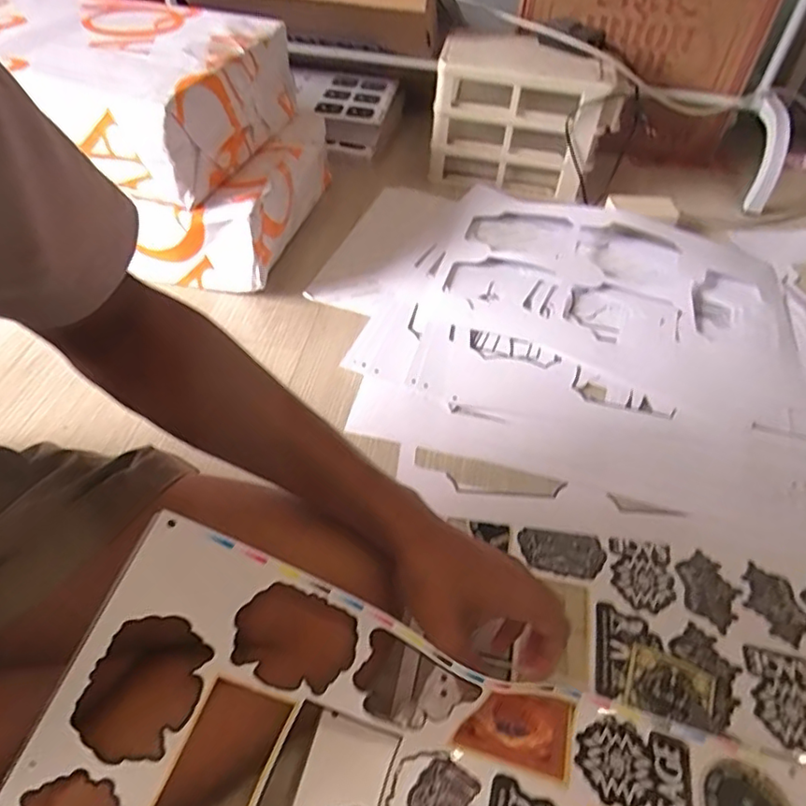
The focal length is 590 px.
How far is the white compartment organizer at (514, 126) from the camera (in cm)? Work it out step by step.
Edge pixels: (432, 118), (618, 118)
Physical size ~ 30.9 cm
Size in pixels = 618 - 432 = 186 px
Depth = focal length * physical size / size in pixels = 590 * 30.9 / 186 = 98.0 cm
